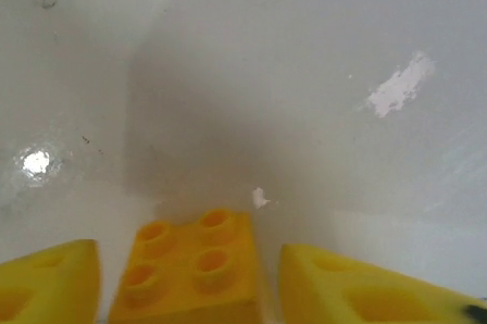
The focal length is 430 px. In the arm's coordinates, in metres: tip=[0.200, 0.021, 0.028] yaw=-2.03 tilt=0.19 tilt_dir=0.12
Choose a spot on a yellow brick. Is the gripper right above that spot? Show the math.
Yellow brick: pixel (191, 290)
Where the gripper would land: (190, 264)
Gap right in the picture ≈ 0.001 m
Gap up in the picture ≈ 0.000 m
Picture right, in the arm's axes = (cos(yaw), sin(yaw)) = (cos(-2.03), sin(-2.03)) = (-0.443, -0.896)
Picture up, in the arm's axes = (-sin(yaw), cos(yaw)) = (0.896, -0.443)
Move = gap right · picture right + gap up · picture up = 0.001 · (-0.443, -0.896) + 0.000 · (0.896, -0.443) = (0.000, -0.001) m
Target = tip + move = (0.200, 0.021) + (0.000, -0.001) = (0.200, 0.020) m
Distance to move = √(0.000² + (-0.001)²) = 0.001 m
Lined up (within 0.02 m)? 0.001 < 0.02, so yes
